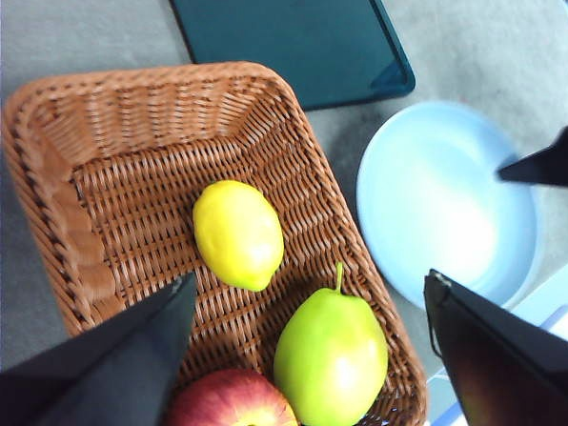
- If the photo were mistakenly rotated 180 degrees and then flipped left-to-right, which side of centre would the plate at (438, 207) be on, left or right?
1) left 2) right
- 2)
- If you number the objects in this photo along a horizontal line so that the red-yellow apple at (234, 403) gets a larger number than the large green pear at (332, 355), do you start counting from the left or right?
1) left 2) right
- 2)
